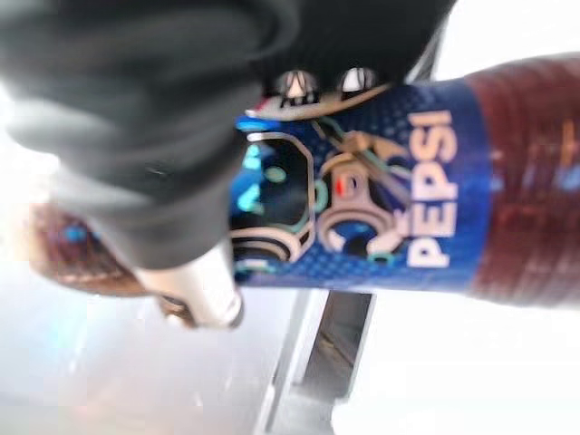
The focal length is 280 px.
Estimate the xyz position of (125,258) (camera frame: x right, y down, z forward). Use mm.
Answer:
(-35, 6, 66)

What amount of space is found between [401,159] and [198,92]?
4.8 cm

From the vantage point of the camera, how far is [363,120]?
0.233 feet

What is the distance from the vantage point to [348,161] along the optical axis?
2.77 inches

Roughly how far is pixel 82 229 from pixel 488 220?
0.350 feet

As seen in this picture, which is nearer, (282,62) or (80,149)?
(80,149)

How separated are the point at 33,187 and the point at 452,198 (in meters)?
0.114

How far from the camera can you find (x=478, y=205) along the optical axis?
0.066 metres

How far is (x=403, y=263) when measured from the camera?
2.96 inches

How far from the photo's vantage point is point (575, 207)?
0.197 ft

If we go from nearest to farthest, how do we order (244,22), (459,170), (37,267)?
(244,22), (459,170), (37,267)

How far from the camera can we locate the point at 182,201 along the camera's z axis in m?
0.055

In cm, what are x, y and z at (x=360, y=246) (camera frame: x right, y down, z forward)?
(2.2, 0.4, 7.5)

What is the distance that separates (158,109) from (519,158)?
7.3 centimetres

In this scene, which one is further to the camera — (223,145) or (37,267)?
(37,267)

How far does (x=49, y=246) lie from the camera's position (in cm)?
8.7

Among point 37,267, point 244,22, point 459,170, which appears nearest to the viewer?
point 244,22

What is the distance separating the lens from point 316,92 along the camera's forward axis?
0.077 m

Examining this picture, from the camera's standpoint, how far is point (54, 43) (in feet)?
0.123

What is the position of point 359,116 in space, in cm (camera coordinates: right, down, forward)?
(2.1, -2.9, 7.2)

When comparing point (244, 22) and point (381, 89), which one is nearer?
point (244, 22)

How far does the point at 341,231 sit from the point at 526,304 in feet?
0.176
